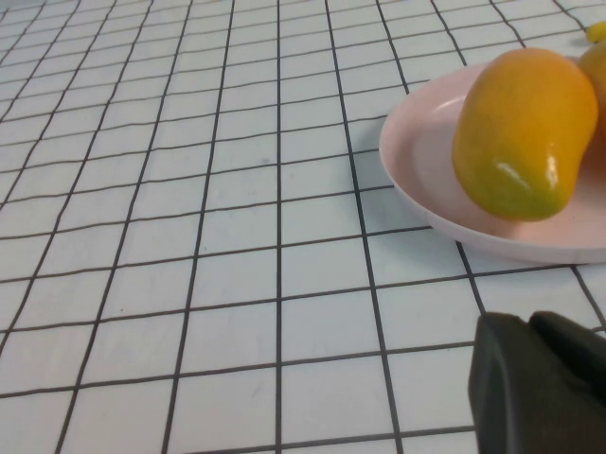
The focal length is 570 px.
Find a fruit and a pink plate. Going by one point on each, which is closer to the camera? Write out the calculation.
Fruit: at (525, 132), depth ≈ 26.2 cm
Pink plate: at (426, 181), depth ≈ 33.1 cm
Depths: 26.2 < 33.1
Closer: fruit
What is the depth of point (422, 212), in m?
0.290
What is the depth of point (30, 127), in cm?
48.2
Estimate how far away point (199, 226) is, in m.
0.343
